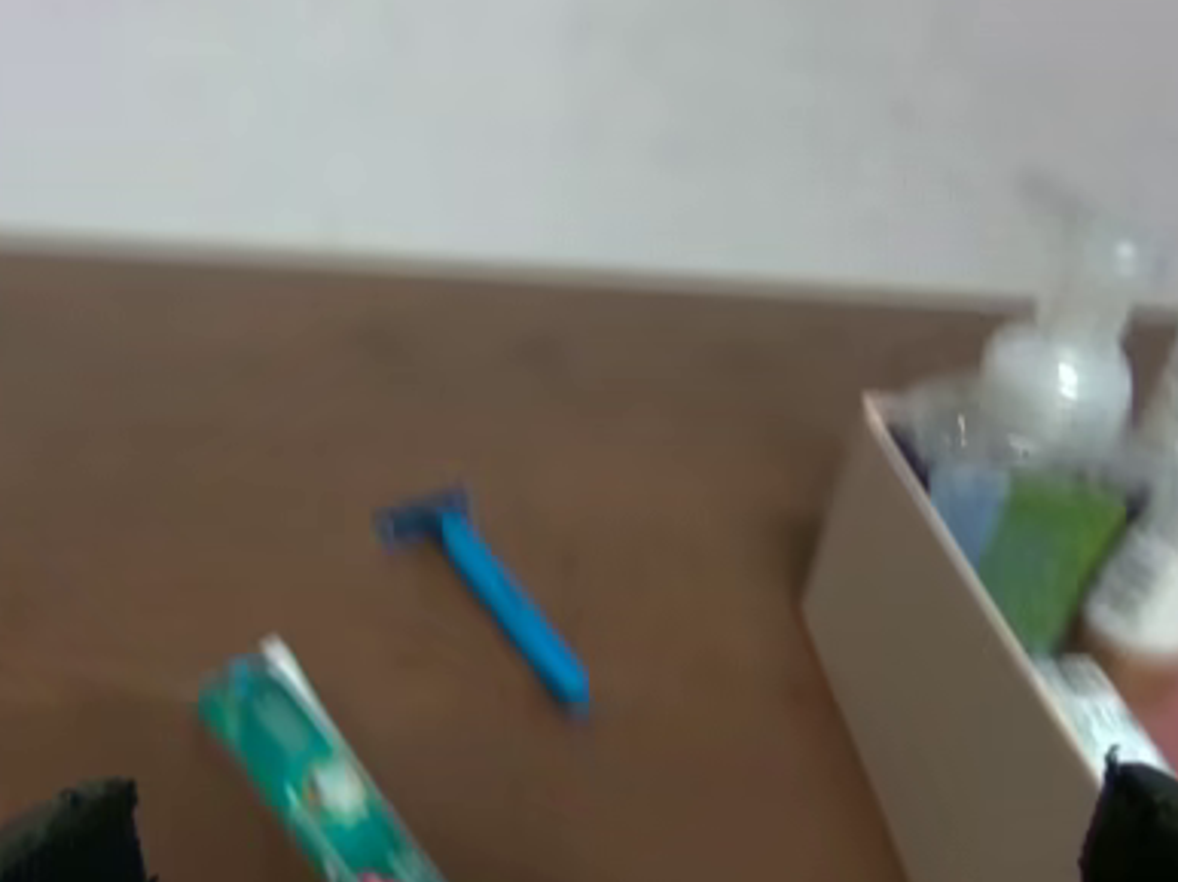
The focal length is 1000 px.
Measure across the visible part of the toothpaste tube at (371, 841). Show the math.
Actual size ≈ 2.1 cm
Edge pixels: (327, 872), (399, 822)
Size in the image = √((399 − 327)² + (872 − 822)²) = 88 px
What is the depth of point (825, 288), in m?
0.636
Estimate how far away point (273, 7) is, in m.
0.513
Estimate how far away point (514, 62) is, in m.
0.541
